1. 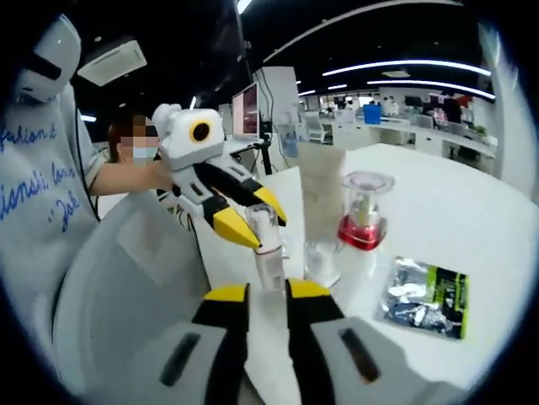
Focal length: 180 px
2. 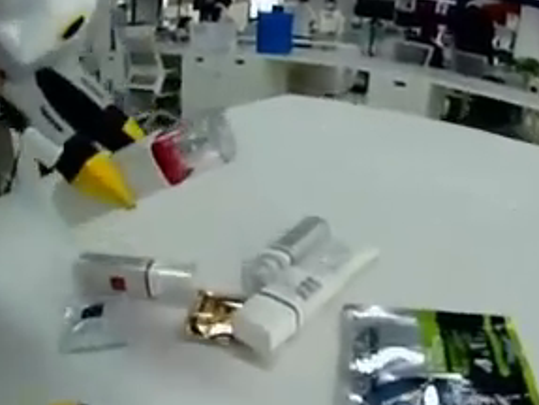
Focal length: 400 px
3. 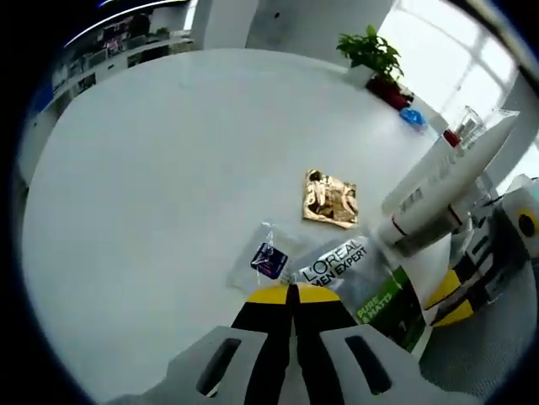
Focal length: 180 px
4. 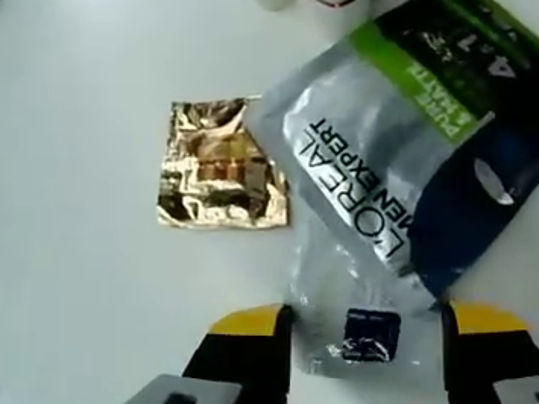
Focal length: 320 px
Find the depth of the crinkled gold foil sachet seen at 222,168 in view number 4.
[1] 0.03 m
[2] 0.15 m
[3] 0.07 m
2
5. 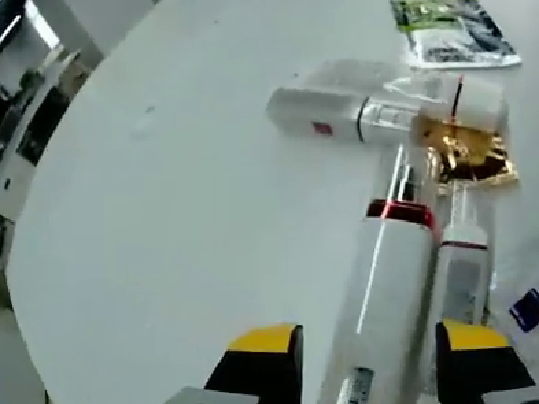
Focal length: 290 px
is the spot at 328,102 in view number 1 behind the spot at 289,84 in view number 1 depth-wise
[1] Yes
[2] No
1
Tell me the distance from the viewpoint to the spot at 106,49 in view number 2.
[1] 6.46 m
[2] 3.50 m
2
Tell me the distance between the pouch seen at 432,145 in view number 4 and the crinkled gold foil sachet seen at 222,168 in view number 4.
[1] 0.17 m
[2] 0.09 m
2
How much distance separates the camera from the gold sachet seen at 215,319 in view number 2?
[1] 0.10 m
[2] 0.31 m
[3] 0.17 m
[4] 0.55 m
2
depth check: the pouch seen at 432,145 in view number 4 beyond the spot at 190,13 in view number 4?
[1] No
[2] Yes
1
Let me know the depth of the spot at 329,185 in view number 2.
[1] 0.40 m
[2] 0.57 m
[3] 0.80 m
2
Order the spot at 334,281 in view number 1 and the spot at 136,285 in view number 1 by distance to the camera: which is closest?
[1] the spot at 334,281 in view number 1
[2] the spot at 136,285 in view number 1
1
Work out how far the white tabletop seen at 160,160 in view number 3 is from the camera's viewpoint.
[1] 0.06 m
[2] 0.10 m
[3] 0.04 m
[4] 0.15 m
4
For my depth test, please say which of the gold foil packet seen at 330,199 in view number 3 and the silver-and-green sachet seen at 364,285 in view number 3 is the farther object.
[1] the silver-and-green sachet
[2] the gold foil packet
2
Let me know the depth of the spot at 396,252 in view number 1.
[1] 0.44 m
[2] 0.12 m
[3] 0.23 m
3
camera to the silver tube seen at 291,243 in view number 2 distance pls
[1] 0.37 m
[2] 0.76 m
1
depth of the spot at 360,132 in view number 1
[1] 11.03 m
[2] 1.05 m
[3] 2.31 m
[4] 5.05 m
3
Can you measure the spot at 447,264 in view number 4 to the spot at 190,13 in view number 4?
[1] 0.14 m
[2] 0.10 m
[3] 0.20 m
3
